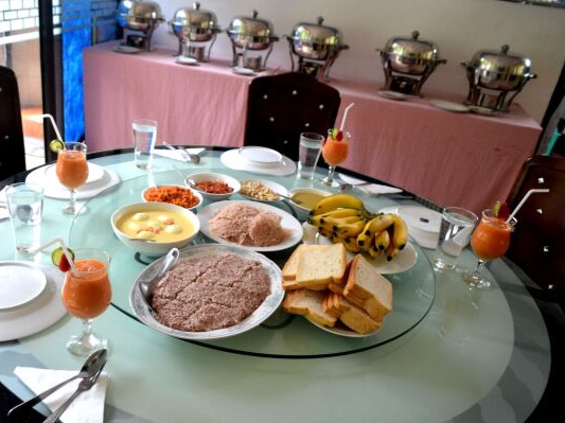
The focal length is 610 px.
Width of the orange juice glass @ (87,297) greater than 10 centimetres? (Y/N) N
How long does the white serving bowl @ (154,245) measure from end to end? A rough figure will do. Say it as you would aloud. Nineteen centimetres
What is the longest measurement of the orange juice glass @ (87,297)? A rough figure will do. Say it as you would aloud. Eighteen centimetres
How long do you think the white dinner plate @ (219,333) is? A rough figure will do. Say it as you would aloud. Twenty-nine centimetres
